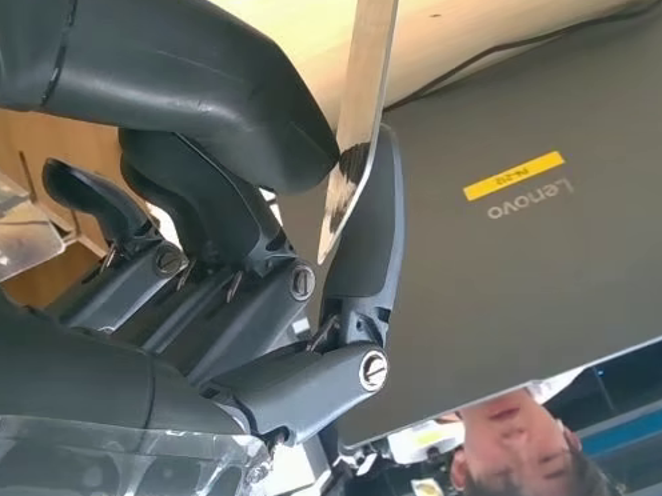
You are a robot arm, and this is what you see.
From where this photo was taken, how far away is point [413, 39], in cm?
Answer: 39.0 cm
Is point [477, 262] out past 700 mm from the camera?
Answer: no
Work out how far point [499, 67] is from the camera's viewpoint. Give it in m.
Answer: 0.454 m
